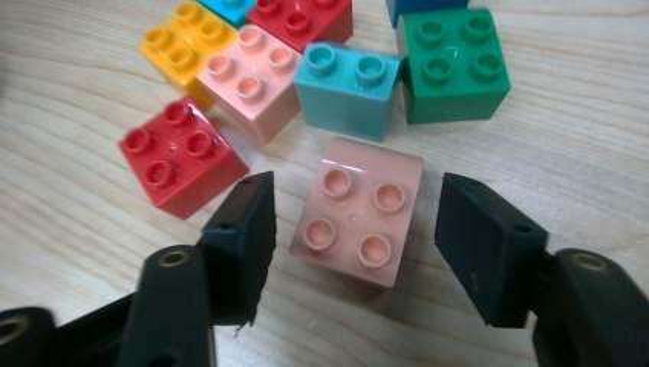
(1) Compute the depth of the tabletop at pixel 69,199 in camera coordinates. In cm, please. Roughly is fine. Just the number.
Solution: 13
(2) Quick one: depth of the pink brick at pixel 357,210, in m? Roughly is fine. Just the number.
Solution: 0.09
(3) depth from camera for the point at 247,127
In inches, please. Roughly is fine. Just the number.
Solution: 5
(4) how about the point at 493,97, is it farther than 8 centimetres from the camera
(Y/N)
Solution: Y
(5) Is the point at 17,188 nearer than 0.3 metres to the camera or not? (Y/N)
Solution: Y
